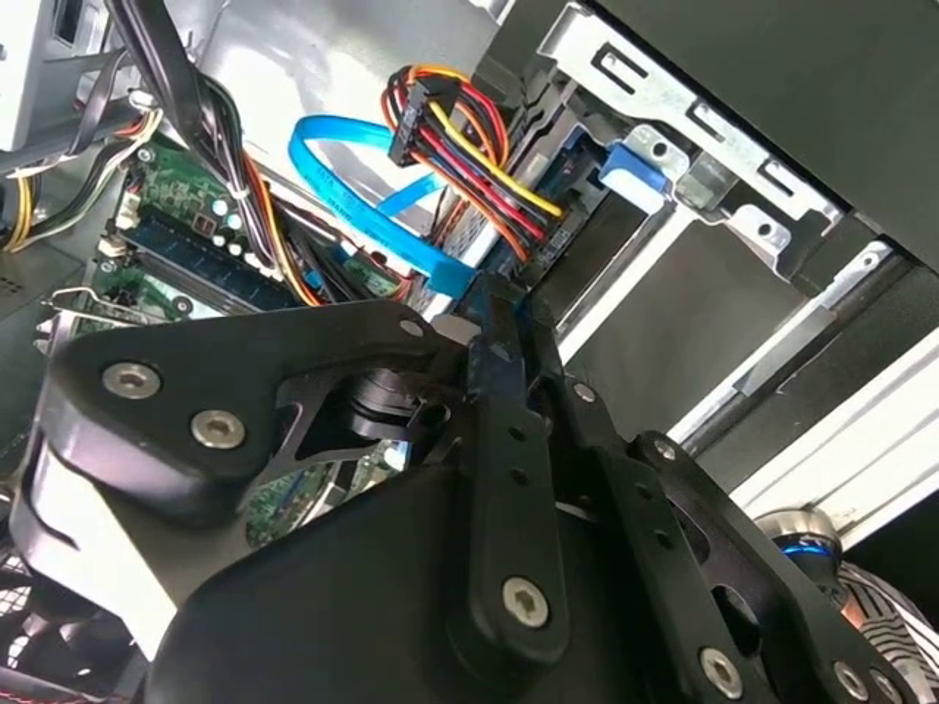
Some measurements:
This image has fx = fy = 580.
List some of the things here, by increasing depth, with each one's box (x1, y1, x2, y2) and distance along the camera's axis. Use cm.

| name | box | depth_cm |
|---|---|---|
| metal drive bracket | [538, 3, 841, 224] | 12.1 |
| metal drive bracket | [624, 123, 691, 182] | 14.0 |
| metal drive bracket | [726, 204, 792, 271] | 15.1 |
| black cable bundle | [66, 50, 126, 155] | 21.3 |
| black cable bundle | [280, 207, 376, 304] | 26.3 |
| green motherboard | [76, 139, 398, 547] | 29.5 |
| black cable bundle | [29, 141, 128, 239] | 29.6 |

